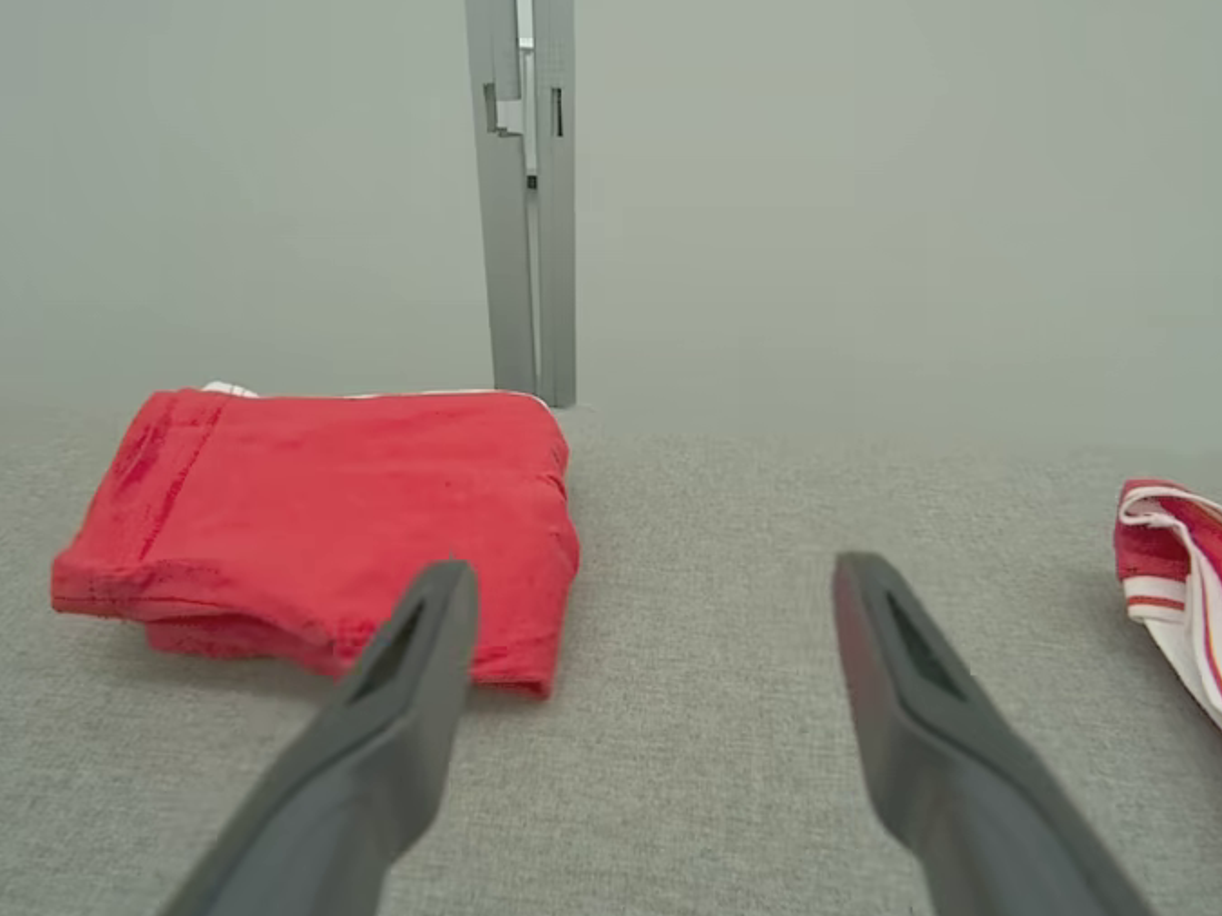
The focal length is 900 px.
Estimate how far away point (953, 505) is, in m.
0.40
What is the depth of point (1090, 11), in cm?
61.7
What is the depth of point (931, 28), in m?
0.64
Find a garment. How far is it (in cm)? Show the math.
Position in the image: (281, 504)
Endpoints: (93, 499), (578, 549)
Size in pixels = √((578 − 93)² + (549 − 499)²) = 488 px
Actual size ≈ 15.7 cm
Depth = focal length × actual size / size in pixels = 900 × 15.7 / 488 = 29.0 cm
